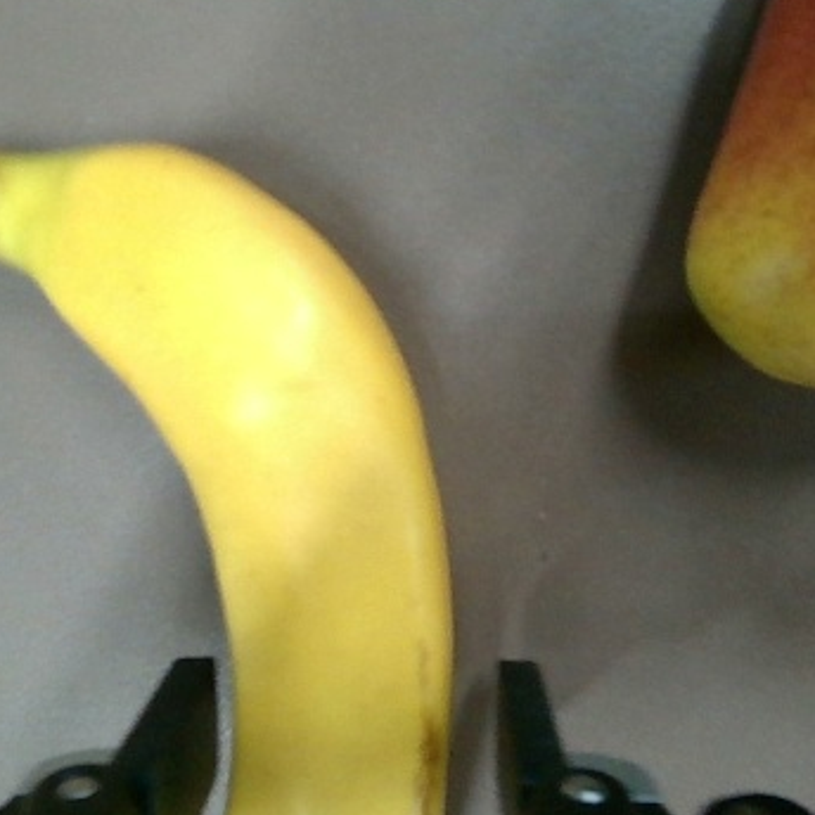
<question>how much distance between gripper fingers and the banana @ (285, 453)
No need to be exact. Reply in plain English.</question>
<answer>I'd put it at 6 centimetres.</answer>
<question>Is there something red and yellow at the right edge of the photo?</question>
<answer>Yes, it's partly in view.</answer>
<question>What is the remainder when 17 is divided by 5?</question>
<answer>The remainder is 2.</answer>
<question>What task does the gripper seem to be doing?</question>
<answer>It seems to be getting ready to grasp the banana between its jaws.</answer>
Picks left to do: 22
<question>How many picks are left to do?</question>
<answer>There are 22 picks left to do.</answer>
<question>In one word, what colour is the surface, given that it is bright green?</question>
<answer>Grey.</answer>
